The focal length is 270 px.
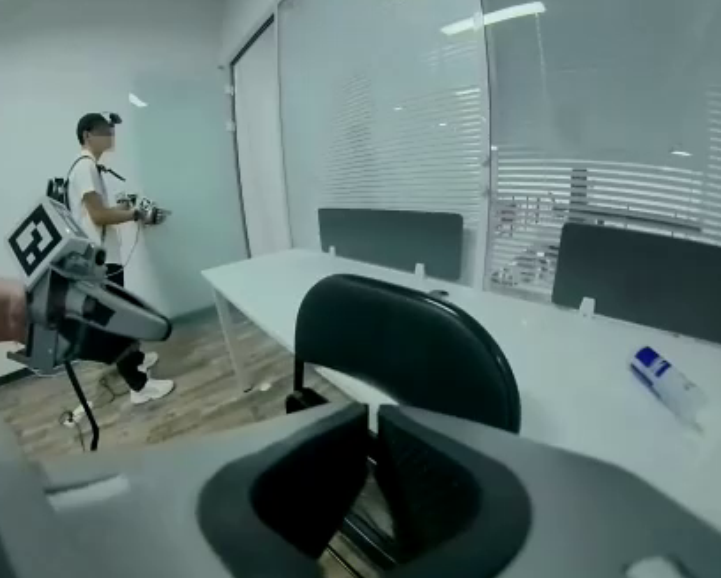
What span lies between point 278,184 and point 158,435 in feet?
5.368

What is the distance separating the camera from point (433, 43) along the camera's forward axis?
0.680 m

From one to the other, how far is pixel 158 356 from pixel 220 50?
9.127ft

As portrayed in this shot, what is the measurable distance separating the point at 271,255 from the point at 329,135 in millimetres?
736

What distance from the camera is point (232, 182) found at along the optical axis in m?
2.261

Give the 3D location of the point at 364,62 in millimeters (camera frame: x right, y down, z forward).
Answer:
(8, -943, 900)

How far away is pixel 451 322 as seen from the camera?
297mm

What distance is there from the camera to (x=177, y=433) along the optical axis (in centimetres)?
117.2

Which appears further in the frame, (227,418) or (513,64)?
(227,418)

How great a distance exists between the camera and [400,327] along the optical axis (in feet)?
1.159

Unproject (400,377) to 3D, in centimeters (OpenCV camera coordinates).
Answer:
(5.6, 12.8, 37.3)

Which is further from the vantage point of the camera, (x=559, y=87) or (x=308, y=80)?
(x=308, y=80)

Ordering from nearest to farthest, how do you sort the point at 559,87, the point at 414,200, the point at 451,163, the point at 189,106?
the point at 559,87
the point at 451,163
the point at 414,200
the point at 189,106

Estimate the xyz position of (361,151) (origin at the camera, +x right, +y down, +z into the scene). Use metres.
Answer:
(0.000, -0.589, 1.055)

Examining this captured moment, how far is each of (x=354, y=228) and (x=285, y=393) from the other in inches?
40.52

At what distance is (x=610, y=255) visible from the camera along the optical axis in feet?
1.680

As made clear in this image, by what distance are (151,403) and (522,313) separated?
1966 mm

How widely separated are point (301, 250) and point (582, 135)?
55.49 inches

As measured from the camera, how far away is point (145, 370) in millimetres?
1632

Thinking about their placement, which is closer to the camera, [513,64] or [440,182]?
[513,64]

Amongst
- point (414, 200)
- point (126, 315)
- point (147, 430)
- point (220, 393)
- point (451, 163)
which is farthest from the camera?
point (220, 393)

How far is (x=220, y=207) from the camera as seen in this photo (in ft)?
7.413

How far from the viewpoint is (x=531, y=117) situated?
57.5 cm
